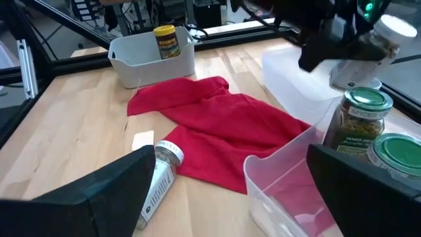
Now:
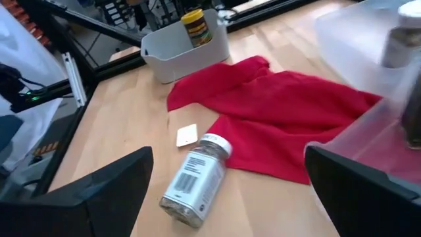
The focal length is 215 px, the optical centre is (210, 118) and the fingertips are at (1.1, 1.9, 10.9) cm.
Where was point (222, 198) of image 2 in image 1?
[168, 202]
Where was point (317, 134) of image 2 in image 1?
[258, 151]
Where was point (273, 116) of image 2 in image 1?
[225, 132]
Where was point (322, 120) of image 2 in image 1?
[264, 139]
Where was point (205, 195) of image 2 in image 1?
[153, 197]
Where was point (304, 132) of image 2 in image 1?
[248, 148]
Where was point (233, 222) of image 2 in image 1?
[176, 224]
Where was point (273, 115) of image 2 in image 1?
[224, 131]
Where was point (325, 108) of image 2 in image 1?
[268, 129]
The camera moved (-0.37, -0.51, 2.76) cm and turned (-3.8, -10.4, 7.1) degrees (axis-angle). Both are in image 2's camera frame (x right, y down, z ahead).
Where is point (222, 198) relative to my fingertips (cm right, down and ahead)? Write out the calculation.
Same point in image 1: (168, 202)
Lens distortion: small
Without the rotation = (168, 202) rotated by (3.8, 10.4, -7.1) degrees = (217, 187)
Disparity in y = 187 - 198 = -11 px
Pixels from centre = 187 - 118 = 69 px
Depth = (focal length × move down - pixels from centre × move ahead) / disparity = (215 × (-0.51) - 69 × 2.76) / (-11) = (-109.65 - 190.44) / (-11) = -300.09 / (-11) = 27.3 cm
Right of the camera = (x - centre x) × depth / focal length = (222 - 210) × 27.3 / 215 = 1.5 cm
Down from the camera = (y - centre y) × depth / focal length = (198 - 118) × 27.3 / 215 = 10.2 cm
From the fingertips = (right, down, depth) - fingertips = (1.5, 10.2, 27.3) - (1.1, 1.9, 10.9) = (0.4, 8.3, 16.4) cm
Between the fingers? no
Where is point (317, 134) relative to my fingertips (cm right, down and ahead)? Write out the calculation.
Same point in image 1: (258, 151)
Lens distortion: small
Without the rotation = (258, 151) rotated by (3.8, 10.4, -7.1) degrees = (304, 129)
Disparity in x = 304 - 317 = -13 px
Pixels from centre = 304 - 210 = 94 px
Depth = (focal length × move right - pixels from centre × move ahead) / disparity = (215 × (-0.37) - 94 × 2.76) / (-13) = (-79.55 - 259.44) / (-13) = -338.99 / (-13) = 26.1 cm
Right of the camera = (x - centre x) × depth / focal length = (317 - 210) × 26.1 / 215 = 13.0 cm
Down from the camera = (y - centre y) × depth / focal length = (134 - 118) × 26.1 / 215 = 1.9 cm
From the fingertips = (right, down, depth) - fingertips = (13.0, 1.9, 26.1) - (1.1, 1.9, 10.9) = (11.9, 0.0, 15.2) cm
Between the fingers? no
